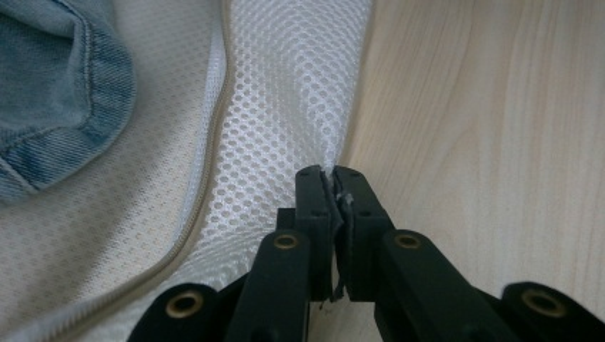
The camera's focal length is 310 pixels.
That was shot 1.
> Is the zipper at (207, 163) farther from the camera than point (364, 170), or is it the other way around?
point (364, 170)
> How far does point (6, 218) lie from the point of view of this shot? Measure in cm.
approximately 9.0 centimeters
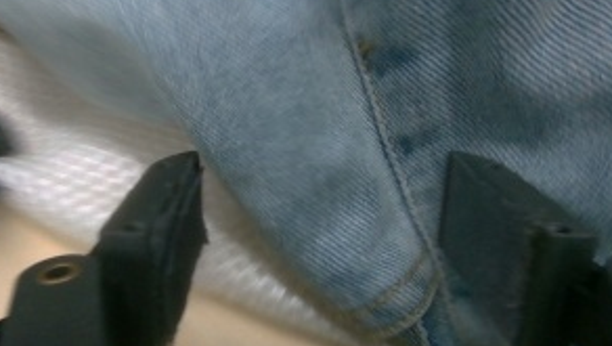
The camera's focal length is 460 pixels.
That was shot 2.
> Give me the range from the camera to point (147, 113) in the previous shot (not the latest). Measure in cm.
approximately 10.4 centimeters
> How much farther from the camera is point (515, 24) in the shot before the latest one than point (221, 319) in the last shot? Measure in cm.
4.8 centimeters
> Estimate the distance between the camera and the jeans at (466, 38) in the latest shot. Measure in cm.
approximately 9.0 centimeters
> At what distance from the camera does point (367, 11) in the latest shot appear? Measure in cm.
approximately 9.4 centimeters
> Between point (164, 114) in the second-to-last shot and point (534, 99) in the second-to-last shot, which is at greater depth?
point (534, 99) in the second-to-last shot
